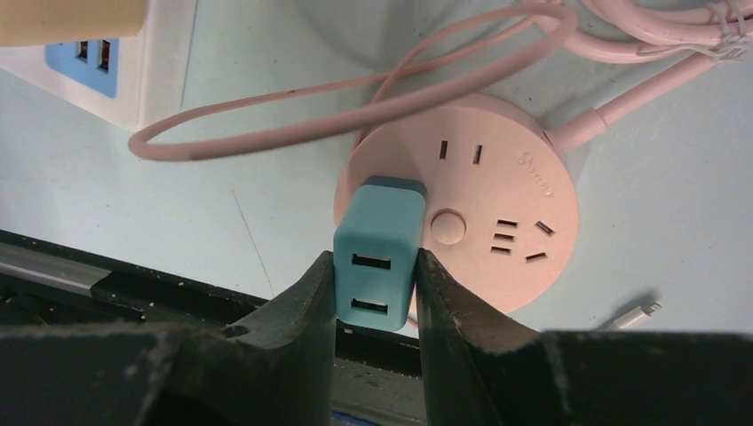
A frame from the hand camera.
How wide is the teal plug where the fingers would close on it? The teal plug is roughly 2.6 centimetres across.
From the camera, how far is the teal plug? Looking through the camera, the teal plug is about 11.8 centimetres away.
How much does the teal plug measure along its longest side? The real-world length of the teal plug comes to approximately 5.5 centimetres.
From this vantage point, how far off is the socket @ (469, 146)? From the viewpoint of this photo, the socket @ (469, 146) is 13.4 centimetres away.
